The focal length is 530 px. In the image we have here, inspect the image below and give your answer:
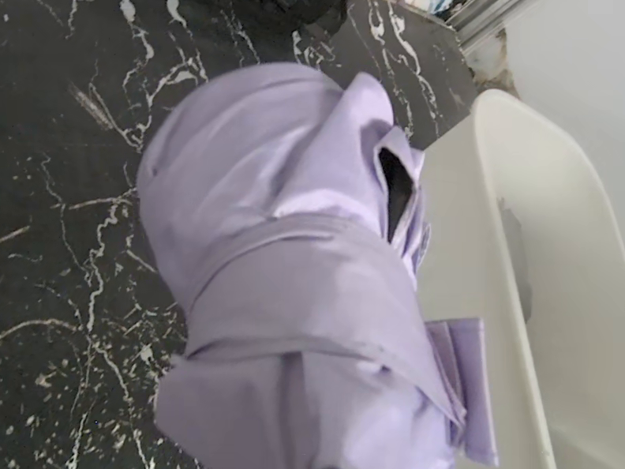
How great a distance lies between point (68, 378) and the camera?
235mm

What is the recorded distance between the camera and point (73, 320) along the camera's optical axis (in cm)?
24.5

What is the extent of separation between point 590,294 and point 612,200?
249mm

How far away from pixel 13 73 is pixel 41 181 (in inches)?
2.09

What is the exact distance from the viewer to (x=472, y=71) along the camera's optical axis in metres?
0.666

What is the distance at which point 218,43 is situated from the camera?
14.13 inches

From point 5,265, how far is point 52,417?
0.064 meters

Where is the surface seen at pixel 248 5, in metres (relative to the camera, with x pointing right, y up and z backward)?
(-0.045, 0.153, -0.389)

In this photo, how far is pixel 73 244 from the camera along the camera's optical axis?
0.841 ft

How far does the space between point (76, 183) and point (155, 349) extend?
0.085 m

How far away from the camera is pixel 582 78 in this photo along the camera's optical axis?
1.867ft

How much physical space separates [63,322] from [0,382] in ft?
0.108

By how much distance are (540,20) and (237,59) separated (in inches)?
16.25

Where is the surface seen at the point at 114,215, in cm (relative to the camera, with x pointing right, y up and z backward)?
(-9.9, 0.9, -27.4)

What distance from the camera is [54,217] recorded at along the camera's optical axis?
25.5cm

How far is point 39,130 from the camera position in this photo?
265 millimetres

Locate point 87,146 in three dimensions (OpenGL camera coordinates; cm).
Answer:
(-11.3, 4.1, -27.7)

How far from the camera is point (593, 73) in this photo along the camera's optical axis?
0.560 meters
